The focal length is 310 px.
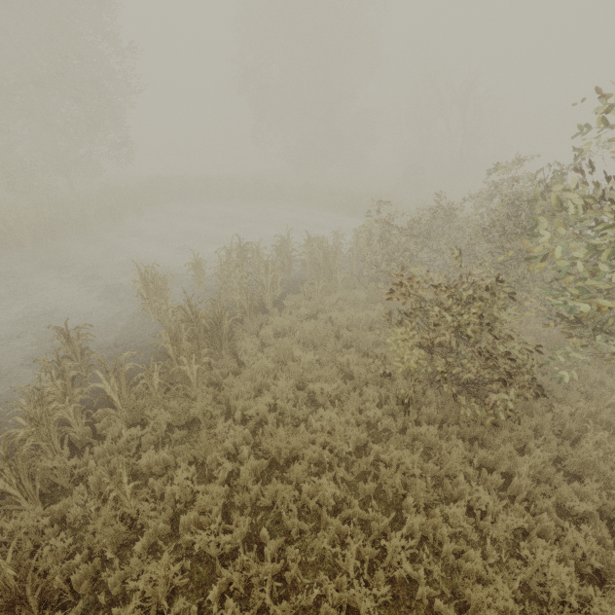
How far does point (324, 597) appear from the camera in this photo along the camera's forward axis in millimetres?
4180

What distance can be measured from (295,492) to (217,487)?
50.7 inches

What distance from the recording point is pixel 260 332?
887 centimetres

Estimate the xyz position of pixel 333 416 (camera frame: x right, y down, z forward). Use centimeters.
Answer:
(52, 216, 620)

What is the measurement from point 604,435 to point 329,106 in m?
33.6

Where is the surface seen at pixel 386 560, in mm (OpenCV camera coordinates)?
(1102, 3503, 4328)

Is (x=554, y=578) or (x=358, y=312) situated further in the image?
(x=358, y=312)

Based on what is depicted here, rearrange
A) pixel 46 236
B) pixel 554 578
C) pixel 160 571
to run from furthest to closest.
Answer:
pixel 46 236
pixel 554 578
pixel 160 571

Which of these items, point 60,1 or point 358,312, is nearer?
point 358,312

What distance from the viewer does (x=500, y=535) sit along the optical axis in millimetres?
4810

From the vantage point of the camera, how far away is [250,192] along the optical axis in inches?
1045

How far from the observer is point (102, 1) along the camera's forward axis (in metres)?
18.2

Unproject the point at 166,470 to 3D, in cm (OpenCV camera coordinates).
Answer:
(-254, 295, 565)

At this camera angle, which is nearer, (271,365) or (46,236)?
(271,365)

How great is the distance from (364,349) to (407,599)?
5275mm

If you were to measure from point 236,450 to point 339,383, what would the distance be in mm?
2642

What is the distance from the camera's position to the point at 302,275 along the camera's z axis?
44.7ft

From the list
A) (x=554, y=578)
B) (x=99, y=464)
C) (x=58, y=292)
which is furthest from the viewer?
(x=58, y=292)

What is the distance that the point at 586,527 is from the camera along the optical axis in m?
4.59
